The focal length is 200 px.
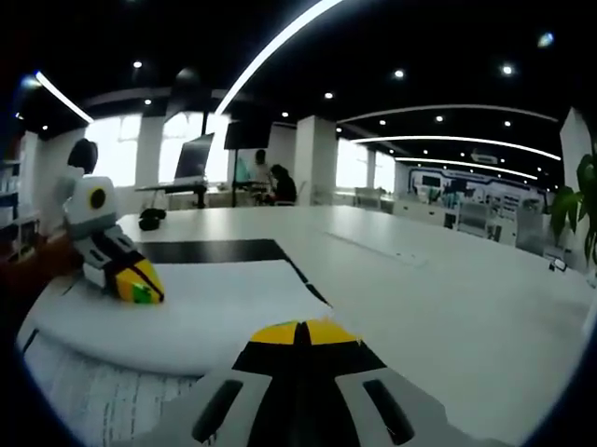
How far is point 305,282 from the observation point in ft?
0.754

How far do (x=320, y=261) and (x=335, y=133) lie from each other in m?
4.835

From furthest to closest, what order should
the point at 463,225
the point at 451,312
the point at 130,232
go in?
the point at 463,225
the point at 130,232
the point at 451,312

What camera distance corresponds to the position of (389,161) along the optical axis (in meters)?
5.572

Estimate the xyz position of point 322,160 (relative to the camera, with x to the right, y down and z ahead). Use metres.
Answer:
(0.487, -1.628, 4.332)

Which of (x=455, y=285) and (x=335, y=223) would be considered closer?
(x=455, y=285)

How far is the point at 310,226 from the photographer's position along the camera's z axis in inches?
20.99

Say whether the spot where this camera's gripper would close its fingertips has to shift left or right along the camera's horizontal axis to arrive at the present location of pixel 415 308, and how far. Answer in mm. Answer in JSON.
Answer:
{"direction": "right", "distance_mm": 107}

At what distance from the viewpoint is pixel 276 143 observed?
14.710 ft

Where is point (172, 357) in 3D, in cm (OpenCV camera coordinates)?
(-8.1, 7.9, 8.6)

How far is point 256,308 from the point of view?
16.9 centimetres

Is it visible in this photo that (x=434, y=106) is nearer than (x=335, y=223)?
No

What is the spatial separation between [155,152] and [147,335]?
469.4 cm

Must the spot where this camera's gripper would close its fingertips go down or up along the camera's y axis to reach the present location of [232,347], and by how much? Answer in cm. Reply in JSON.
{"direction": "down", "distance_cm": 2.3}

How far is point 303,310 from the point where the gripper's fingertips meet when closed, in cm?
4.6

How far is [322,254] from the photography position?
12.86 inches

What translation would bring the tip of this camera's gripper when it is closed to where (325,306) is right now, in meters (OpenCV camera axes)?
(0.011, 0.015, 0.048)

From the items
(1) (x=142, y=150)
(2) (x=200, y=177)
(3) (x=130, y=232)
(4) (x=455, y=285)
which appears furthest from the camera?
(1) (x=142, y=150)

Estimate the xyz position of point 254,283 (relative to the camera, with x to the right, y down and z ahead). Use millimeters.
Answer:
(-53, 59, 215)

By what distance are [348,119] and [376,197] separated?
249.7 cm

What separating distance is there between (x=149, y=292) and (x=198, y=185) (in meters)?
0.781

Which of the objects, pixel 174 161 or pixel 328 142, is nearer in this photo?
pixel 174 161

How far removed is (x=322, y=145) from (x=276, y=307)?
458.4 centimetres

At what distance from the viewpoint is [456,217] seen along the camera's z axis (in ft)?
6.196

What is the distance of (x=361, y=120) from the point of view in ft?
14.214

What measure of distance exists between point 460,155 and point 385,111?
304.1 centimetres

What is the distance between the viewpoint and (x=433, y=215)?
212.7cm
